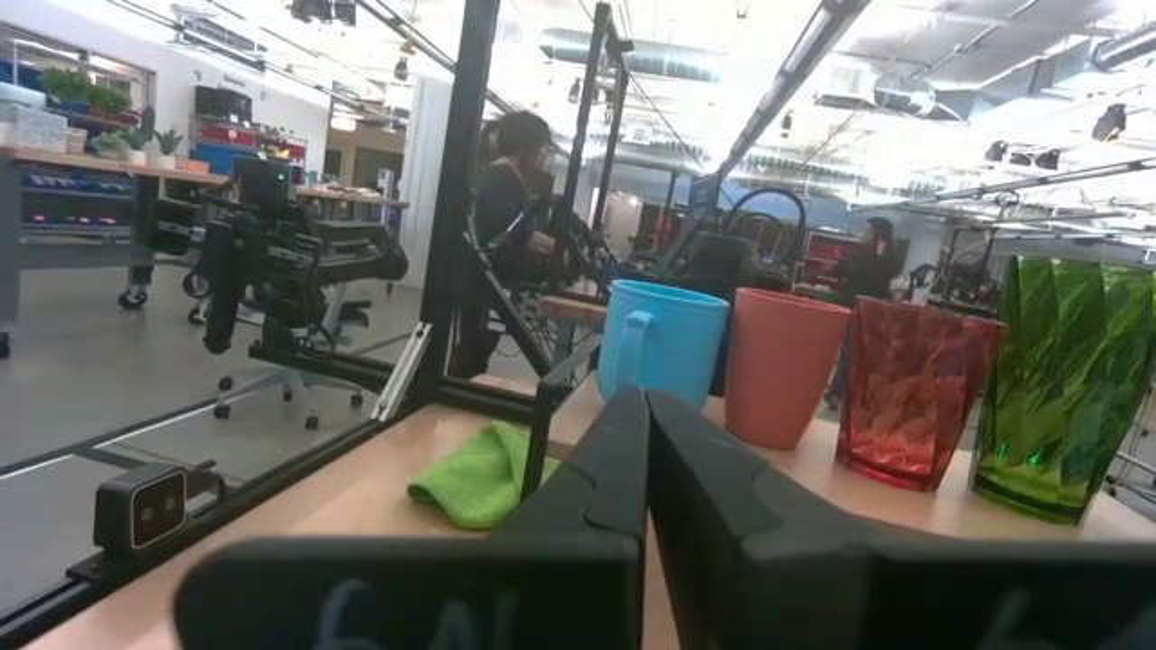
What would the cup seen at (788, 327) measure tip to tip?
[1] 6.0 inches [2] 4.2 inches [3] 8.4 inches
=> 2
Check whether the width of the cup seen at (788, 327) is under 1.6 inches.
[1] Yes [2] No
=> 2
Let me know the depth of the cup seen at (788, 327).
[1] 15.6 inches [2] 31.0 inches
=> 1
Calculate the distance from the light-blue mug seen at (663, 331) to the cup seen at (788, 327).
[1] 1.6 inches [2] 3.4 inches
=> 2
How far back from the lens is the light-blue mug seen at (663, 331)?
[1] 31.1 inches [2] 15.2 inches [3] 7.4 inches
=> 2
